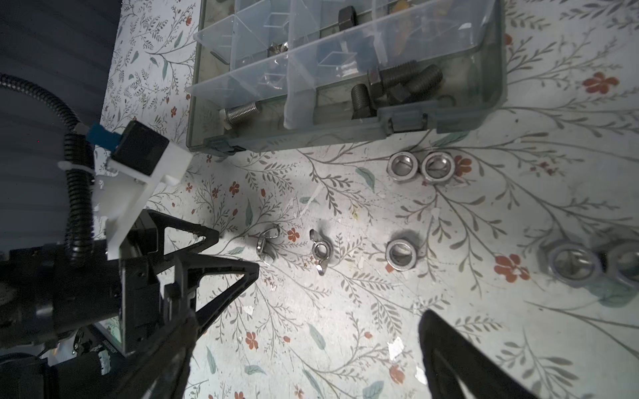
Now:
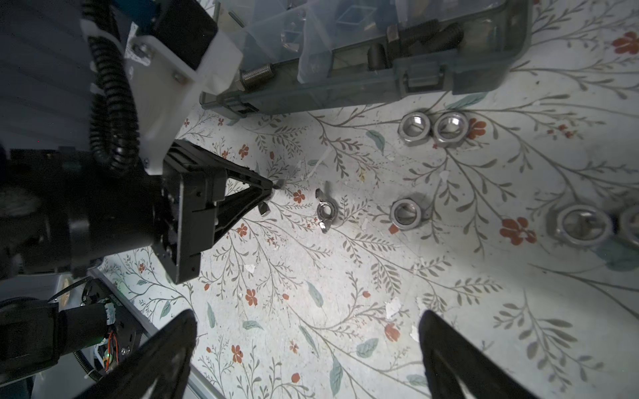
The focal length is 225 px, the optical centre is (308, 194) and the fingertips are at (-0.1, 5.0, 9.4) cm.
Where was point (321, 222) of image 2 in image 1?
[318, 261]
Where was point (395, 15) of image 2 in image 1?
[375, 57]
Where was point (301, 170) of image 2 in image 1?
[294, 208]
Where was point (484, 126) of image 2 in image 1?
[469, 163]
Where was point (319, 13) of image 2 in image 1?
[301, 58]
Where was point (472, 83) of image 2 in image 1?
[455, 125]
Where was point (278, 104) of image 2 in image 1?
[266, 145]
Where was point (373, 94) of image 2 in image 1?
[360, 136]
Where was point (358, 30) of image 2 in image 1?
[340, 69]
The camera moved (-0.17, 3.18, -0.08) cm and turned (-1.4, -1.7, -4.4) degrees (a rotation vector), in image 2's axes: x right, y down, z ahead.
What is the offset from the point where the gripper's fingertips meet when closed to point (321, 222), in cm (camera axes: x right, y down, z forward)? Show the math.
Same point in image 1: (318, 261)
Lens distortion: small
Without the rotation = (318, 261) rotated by (1.4, 1.7, 4.4) degrees = (320, 256)
Shift in y = 256 - 222 = 34 px
Pixels from centre = 256 - 194 = 62 px
Depth = (focal length × move down - pixels from centre × move ahead) / shift = (225 × 3.18 - 62 × (-0.08)) / 34 = (715.5 - (-4.96)) / 34 = 720.46 / 34 = 21.2 cm
Right of the camera ≈ 1.3 cm
Down from the camera ≈ 2.4 cm
Offset = (right, down, depth) - fingertips = (1.3, 2.4, 21.2) - (-0.1, 5.0, 9.4) = (1.4, -2.6, 11.8) cm
Would the fingertips close on that exact spot? no
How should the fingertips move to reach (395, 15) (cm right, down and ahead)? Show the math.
Same point in image 1: (375, 57)
Lens distortion: small
Without the rotation = (375, 57) rotated by (1.4, 1.7, 4.4) degrees = (394, 54)
Shift in y = 54 - 15 = 39 px
Pixels from centre = 54 - 194 = -140 px
Depth = (focal length × move down - pixels from centre × move ahead) / shift = (225 × 3.18 - (-140) × (-0.08)) / 39 = (715.5 - 11.2) / 39 = 704.3 / 39 = 18.1 cm
Right of the camera ≈ 7.1 cm
Down from the camera ≈ -13.5 cm
Offset = (right, down, depth) - fingertips = (7.1, -13.5, 18.1) - (-0.1, 5.0, 9.4) = (7.2, -18.5, 8.7) cm
Would the fingertips close on that exact spot? no
